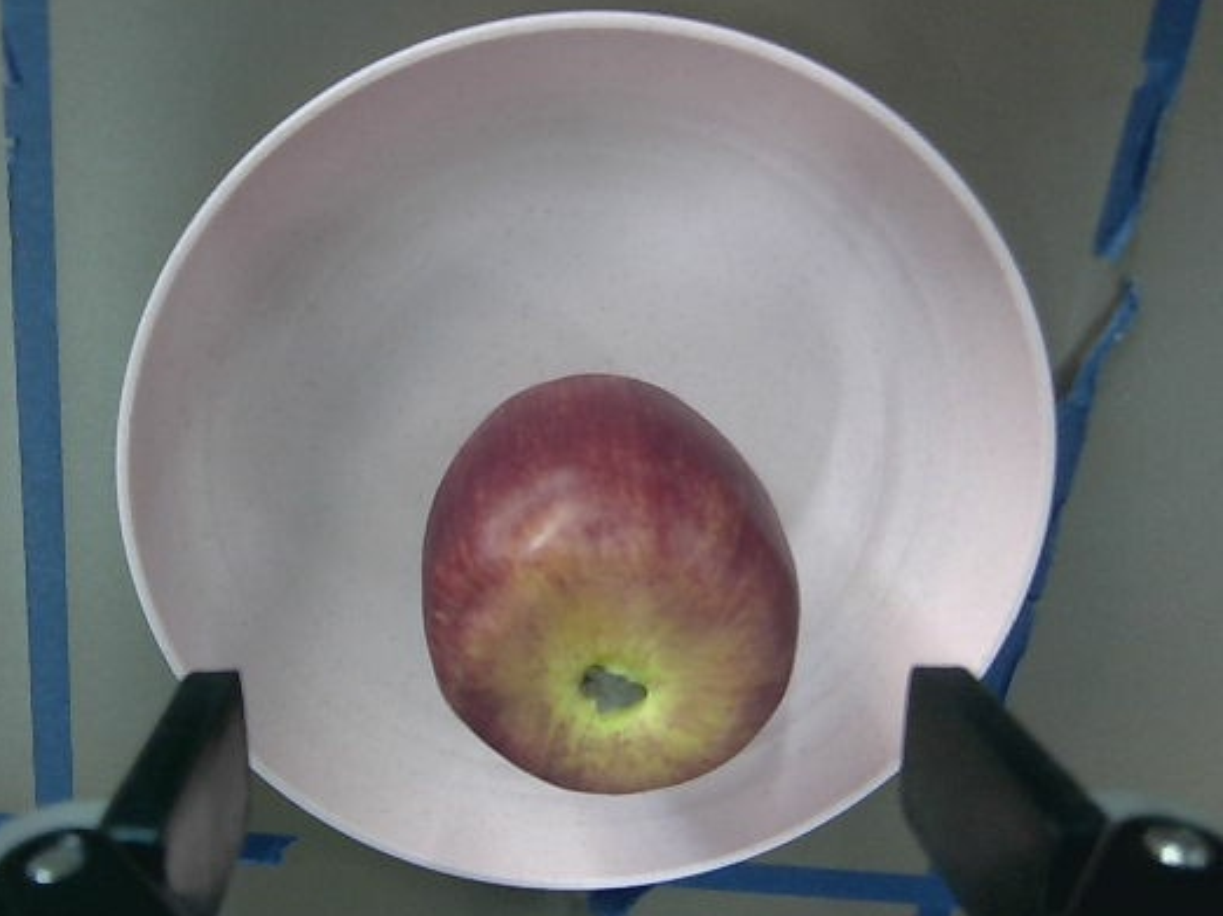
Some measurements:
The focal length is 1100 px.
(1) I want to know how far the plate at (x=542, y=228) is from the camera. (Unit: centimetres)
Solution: It's roughly 23 centimetres from the lens.
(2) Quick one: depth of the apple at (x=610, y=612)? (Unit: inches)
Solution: The apple at (x=610, y=612) sits about 7 inches away.
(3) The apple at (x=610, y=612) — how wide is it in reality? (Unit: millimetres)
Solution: Close to 65 millimetres.
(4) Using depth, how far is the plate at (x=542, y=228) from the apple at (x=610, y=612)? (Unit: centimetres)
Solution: Around 9 centimetres.
